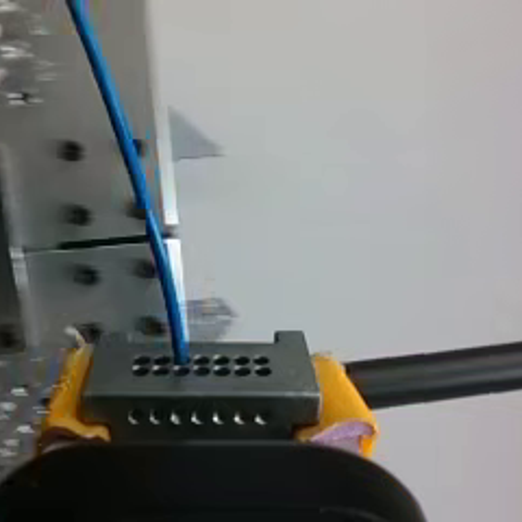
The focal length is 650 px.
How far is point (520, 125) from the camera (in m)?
0.37
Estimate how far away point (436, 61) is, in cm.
35.5
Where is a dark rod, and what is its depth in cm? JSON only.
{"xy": [440, 375], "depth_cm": 39.8}
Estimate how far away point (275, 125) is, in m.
0.35
